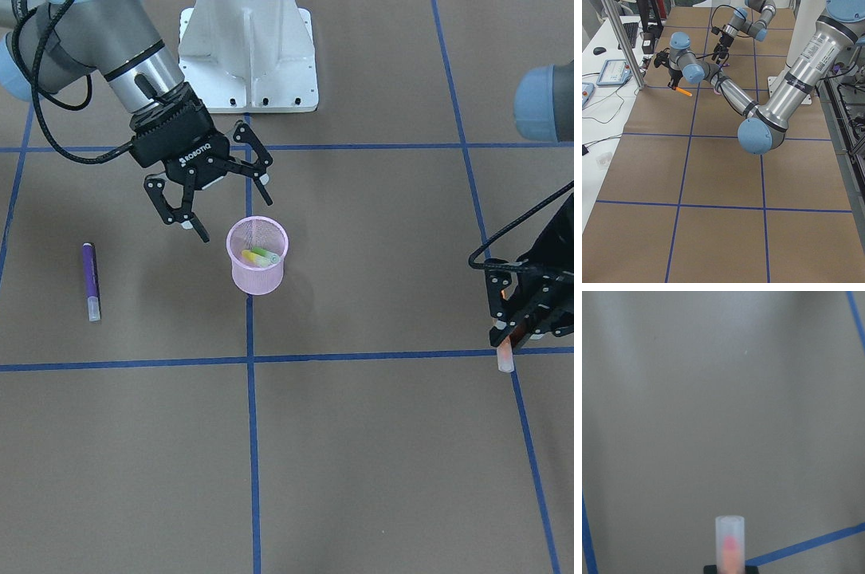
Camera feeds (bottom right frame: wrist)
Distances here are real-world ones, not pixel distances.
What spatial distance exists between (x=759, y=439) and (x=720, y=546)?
0.258 metres

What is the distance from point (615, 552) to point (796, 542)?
0.762ft

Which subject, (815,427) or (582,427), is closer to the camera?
(582,427)

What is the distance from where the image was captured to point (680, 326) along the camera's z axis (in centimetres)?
40.9

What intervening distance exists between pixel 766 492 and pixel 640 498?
168mm

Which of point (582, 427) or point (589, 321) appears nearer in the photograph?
point (582, 427)

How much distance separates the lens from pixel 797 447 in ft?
1.317

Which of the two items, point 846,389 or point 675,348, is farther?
point 846,389

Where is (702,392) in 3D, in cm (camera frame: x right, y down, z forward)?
(-3.1, -5.8, 39.3)

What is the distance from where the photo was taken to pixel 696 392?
0.391 metres

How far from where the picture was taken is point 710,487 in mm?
365

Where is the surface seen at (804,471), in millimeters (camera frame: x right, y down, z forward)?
(115, 56, 395)

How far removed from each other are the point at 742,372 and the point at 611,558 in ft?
1.006

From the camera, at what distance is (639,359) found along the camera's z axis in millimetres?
386

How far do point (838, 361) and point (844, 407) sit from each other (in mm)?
78

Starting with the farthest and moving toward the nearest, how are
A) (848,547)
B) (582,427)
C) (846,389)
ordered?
(846,389) > (848,547) > (582,427)

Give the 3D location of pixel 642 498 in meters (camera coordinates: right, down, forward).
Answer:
(-0.104, 0.084, 0.346)

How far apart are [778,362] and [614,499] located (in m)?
0.307

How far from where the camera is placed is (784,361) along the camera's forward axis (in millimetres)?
429

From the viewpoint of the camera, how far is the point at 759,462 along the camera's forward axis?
386 millimetres

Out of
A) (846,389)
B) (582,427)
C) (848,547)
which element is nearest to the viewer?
(582,427)

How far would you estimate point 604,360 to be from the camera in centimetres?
37.6

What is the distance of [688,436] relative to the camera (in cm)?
37.6
